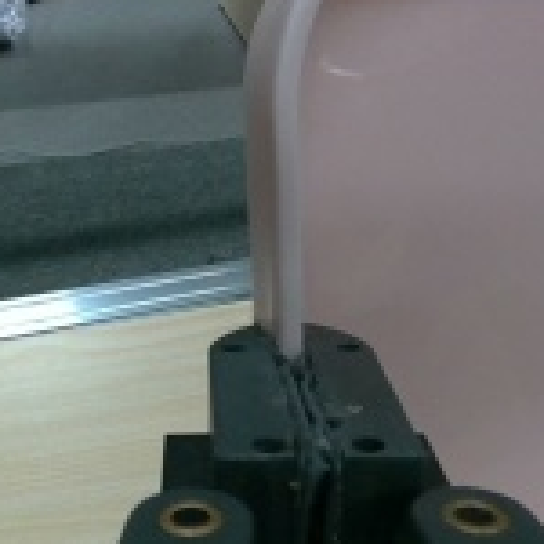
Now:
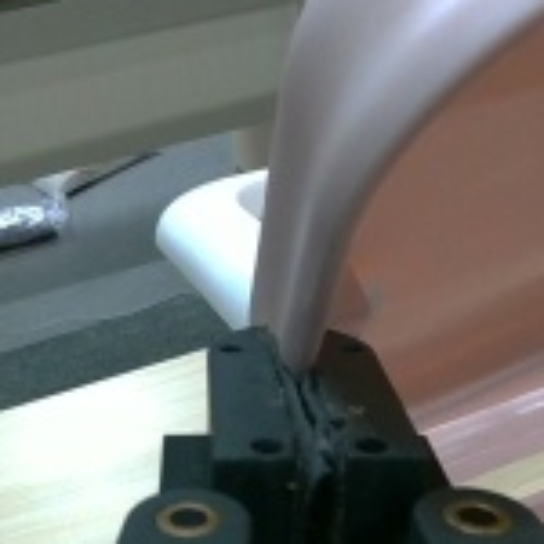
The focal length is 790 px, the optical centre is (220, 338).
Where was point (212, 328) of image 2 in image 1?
[170, 191]
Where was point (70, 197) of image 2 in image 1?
[31, 3]
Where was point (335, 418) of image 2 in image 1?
on the gripper
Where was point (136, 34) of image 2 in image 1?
out of view
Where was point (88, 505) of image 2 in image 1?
[46, 505]
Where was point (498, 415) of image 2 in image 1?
out of view
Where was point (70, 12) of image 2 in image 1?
out of view
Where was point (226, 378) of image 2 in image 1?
on the gripper
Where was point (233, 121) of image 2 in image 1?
out of view
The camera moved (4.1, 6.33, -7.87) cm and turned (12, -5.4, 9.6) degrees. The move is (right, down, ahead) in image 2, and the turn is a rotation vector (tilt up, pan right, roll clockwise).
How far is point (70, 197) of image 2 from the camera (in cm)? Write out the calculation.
In image 1: (31, 3)
Lens distortion: small
With the camera's turn undone = (31, 3) rotated by (-12, 5.4, -9.6) degrees = (81, 215)
Disparity in y = 215 - 197 = 18 px
Pixels from centre = 215 - 338 = -123 px
Depth = (focal length * move down - pixels from centre * move ahead) / disparity = (790 * 6.33 - (-123) * (-7.87)) / 18 = (5000.7 - 968.01) / 18 = 4032.69 / 18 = 224.0 cm
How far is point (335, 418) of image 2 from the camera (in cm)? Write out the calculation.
In image 1: it moves with the camera, so can't triangulate
Depth by eye ~ 8.6 cm
